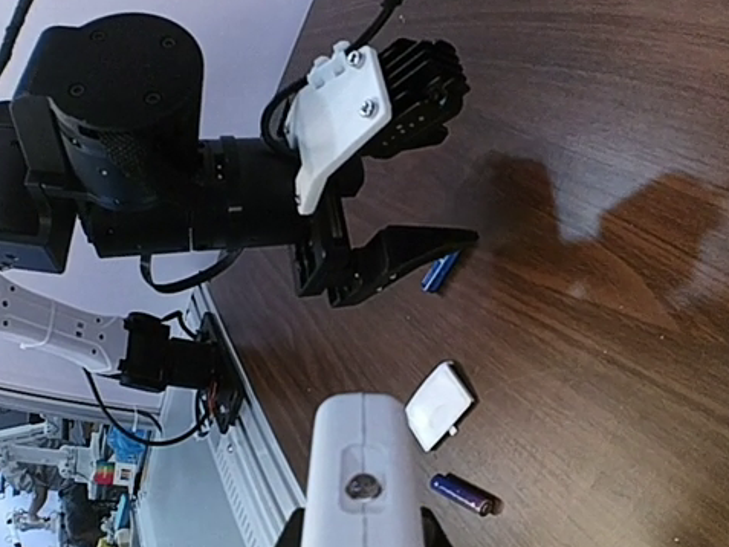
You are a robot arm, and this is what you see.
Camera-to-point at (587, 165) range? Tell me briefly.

0.249 metres from the camera.

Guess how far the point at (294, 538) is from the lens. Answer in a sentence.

It's about 0.079 metres away.

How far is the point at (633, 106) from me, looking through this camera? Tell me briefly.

Maybe 0.229 metres.

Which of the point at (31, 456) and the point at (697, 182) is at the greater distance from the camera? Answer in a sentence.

The point at (31, 456) is deeper.

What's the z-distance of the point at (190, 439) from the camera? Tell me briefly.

Approximately 0.691 metres.

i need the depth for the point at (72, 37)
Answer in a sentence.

I'd say 0.151 metres.

